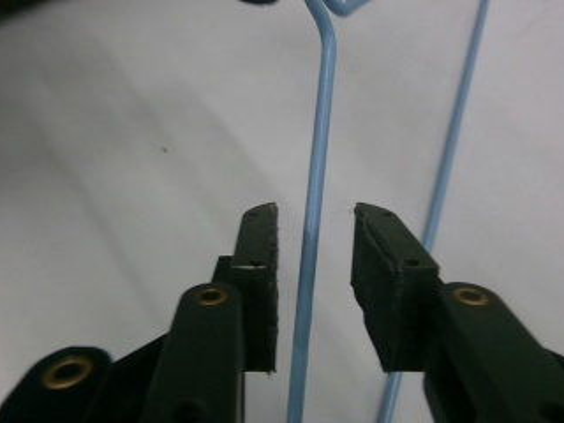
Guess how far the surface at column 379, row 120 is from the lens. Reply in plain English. 19.3 centimetres, roughly.
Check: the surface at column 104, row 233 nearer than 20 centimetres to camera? Yes.
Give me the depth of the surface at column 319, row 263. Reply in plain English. The camera is 16.2 centimetres from the surface at column 319, row 263.
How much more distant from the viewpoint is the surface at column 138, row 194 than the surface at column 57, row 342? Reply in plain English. The surface at column 138, row 194 is farther by 2.6 centimetres.
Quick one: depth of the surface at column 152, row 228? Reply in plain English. I'd estimate 16.9 centimetres.
